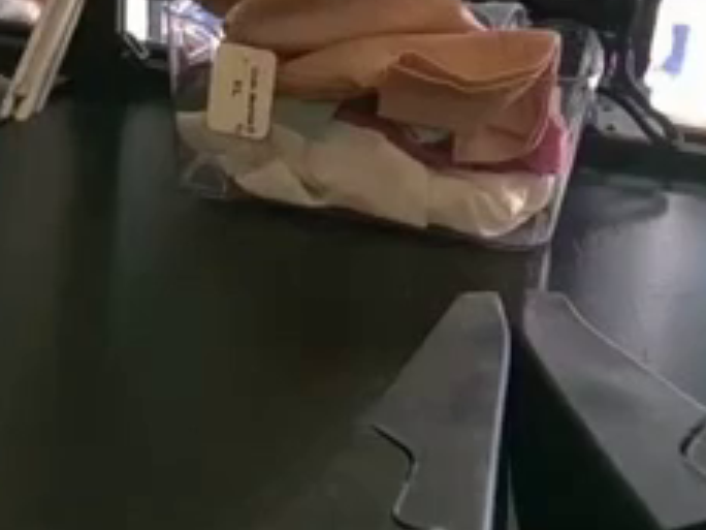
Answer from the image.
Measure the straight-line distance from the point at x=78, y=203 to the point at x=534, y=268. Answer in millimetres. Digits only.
262
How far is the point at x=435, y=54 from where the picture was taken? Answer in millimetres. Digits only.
524
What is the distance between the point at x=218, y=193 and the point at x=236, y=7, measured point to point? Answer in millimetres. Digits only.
118
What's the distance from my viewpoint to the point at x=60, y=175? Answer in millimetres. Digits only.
621
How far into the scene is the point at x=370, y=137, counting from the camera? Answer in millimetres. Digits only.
569
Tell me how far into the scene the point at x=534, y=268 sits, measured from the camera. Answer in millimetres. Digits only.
569
